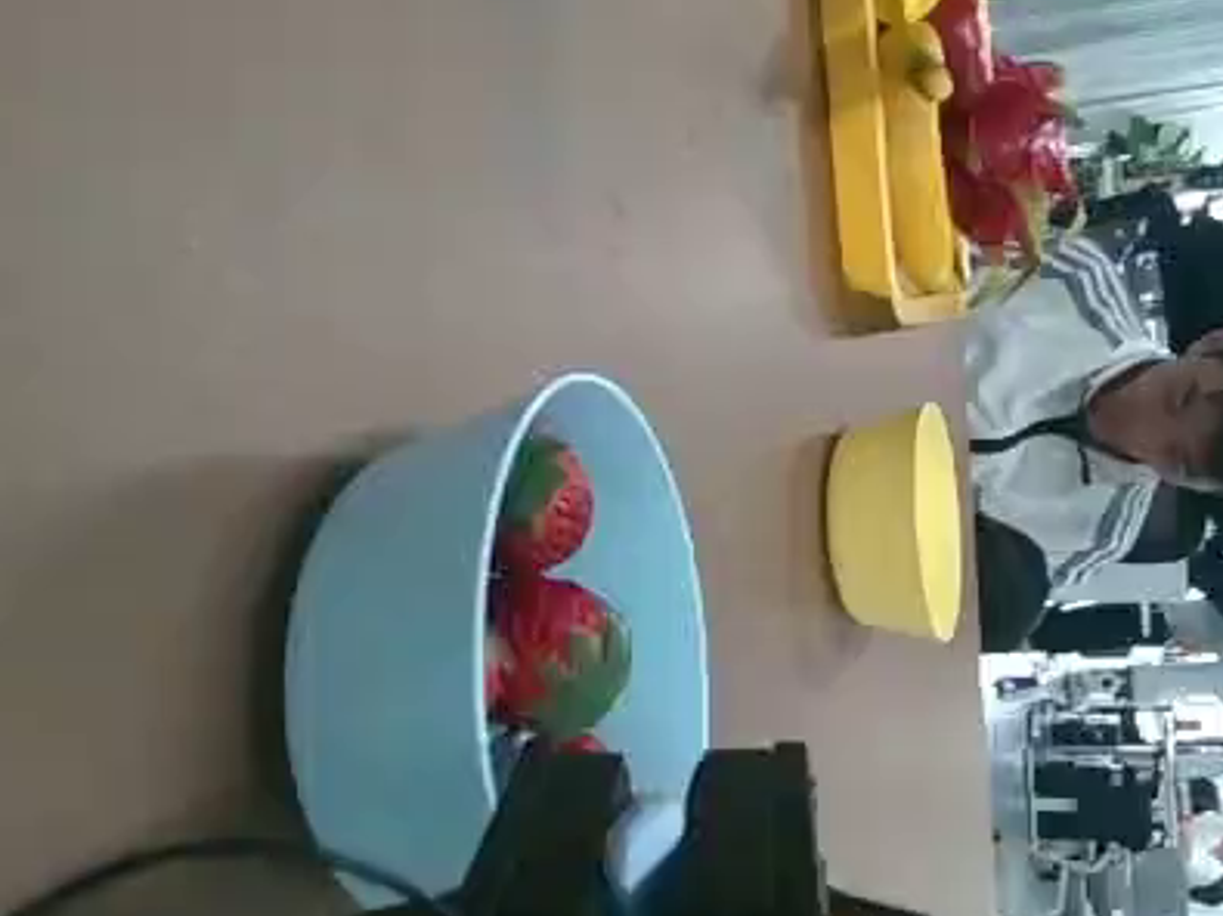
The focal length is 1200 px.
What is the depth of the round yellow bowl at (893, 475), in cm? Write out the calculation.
True size: about 10.1 cm
Edges: (896, 416), (896, 629)
Size in pixels = 629 - 416 = 213 px
Distance from the camera = focal length * true size / size in pixels = 1200 * 10.1 / 213 = 56.9 cm
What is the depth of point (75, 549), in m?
0.182
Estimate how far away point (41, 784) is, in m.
0.174
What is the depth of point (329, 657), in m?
0.200
